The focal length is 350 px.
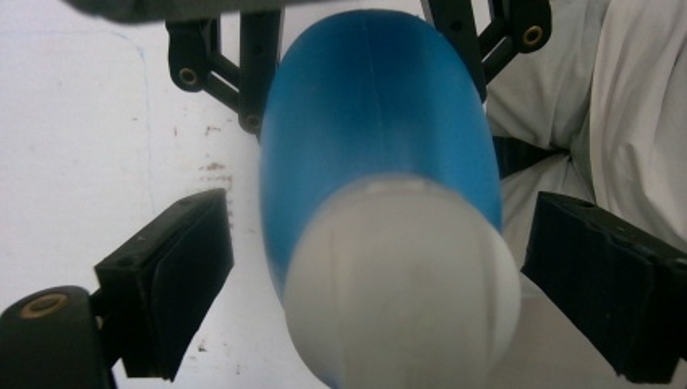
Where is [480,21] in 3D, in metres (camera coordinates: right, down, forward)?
(0.114, -0.145, 0.292)

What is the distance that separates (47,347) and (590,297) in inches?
4.66

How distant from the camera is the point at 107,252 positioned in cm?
33.5

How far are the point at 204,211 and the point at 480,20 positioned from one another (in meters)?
0.29

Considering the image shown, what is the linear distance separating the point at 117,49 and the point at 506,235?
1.535 ft

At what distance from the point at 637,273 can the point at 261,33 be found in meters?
0.10

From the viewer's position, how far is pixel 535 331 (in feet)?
3.33

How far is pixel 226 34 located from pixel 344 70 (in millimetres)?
291

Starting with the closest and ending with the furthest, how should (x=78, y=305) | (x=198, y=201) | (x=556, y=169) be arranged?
1. (x=78, y=305)
2. (x=198, y=201)
3. (x=556, y=169)

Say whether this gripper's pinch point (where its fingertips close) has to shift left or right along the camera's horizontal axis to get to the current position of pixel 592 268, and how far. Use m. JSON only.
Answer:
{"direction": "right", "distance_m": 0.053}

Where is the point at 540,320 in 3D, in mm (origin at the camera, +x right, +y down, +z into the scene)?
(567, 362, 1010)

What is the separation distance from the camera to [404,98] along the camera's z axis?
0.173ft

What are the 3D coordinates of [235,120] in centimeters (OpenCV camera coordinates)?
(-9.6, -6.6, 31.2)

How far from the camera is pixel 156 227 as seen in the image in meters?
0.09

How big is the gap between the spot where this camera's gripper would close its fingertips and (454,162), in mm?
64

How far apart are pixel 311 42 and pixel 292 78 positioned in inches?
0.40

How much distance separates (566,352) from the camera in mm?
1017

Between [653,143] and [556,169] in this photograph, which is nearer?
[653,143]

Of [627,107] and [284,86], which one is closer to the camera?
[284,86]

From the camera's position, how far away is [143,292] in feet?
0.24

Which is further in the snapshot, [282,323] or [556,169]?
[556,169]

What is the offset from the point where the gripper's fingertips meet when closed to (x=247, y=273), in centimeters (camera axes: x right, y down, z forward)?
(-10.1, 6.6, 21.7)

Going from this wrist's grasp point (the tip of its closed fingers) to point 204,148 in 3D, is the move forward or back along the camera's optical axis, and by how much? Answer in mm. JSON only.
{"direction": "forward", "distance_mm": 204}

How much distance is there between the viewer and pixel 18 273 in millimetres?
343

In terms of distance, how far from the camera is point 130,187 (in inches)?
12.82

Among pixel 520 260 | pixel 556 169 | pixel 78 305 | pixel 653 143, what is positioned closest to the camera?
pixel 78 305

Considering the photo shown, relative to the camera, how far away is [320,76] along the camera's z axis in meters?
0.06
